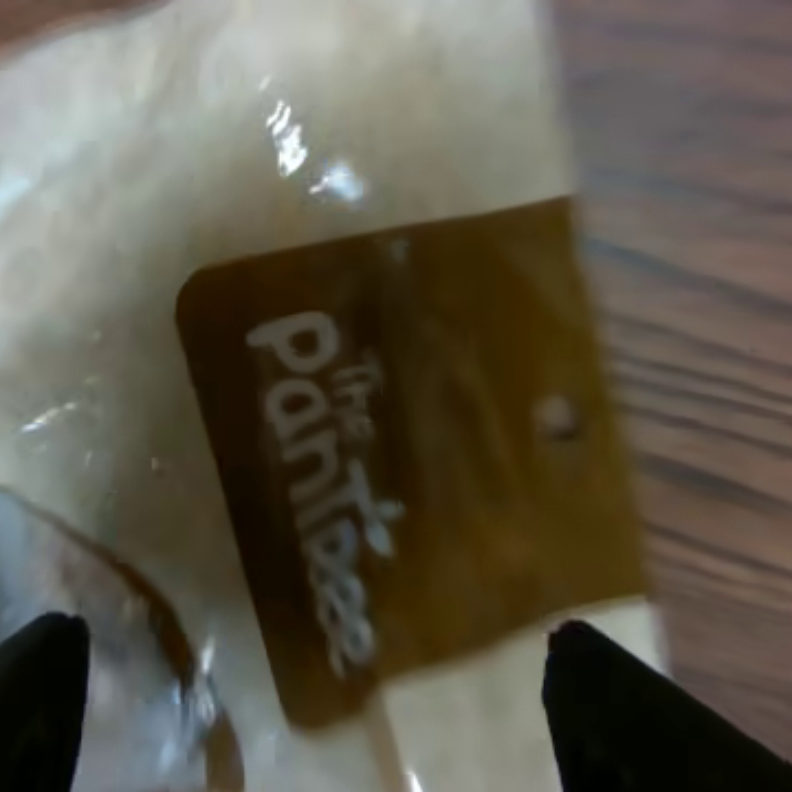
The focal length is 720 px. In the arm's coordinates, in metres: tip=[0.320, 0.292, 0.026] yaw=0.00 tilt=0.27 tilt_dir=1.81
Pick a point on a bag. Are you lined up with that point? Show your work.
Bag: at (350, 287)
Spot straight below the gripper: (331, 570)
Gap right in the picture ≈ 0.002 m
Gap up in the picture ≈ 0.048 m
Picture right, in the arm's axes = (cos(yaw), sin(yaw)) = (cos(0.00), sin(0.00)) = (1.000, 0.000)
Picture up, in the arm's axes = (-sin(yaw), cos(yaw)) = (0.000, 1.000)
Move = gap right × picture right + gap up × picture up = 0.002 × (1.000, 0.000) + 0.048 × (0.000, 1.000) = (0.002, 0.048) m
New position = tip + move = (0.320, 0.292) + (0.002, 0.048) = (0.322, 0.340) m
Length of the move = √(0.002² + 0.048²) = 0.048 m
Lined up (within 0.02 m)? 0.048 ≥ 0.02, so no
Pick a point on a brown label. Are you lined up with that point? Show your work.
Brown label: at (392, 441)
Spot straight below the gripper: (331, 570)
Gap right in the picture ≈ 0.010 m
Gap up in the picture ≈ 0.023 m
Picture right, in the arm's axes = (cos(yaw), sin(yaw)) = (cos(0.00), sin(0.00)) = (1.000, 0.000)
Picture up, in the arm's axes = (-sin(yaw), cos(yaw)) = (0.000, 1.000)
Move = gap right × picture right + gap up × picture up = 0.010 × (1.000, 0.000) + 0.023 × (0.000, 1.000) = (0.010, 0.023) m
New position = tip + move = (0.320, 0.292) + (0.010, 0.023) = (0.330, 0.315) m
Length of the move = √(0.010² + 0.023²) = 0.025 m
Lined up (within 0.02 m)? 0.025 ≥ 0.02, so no
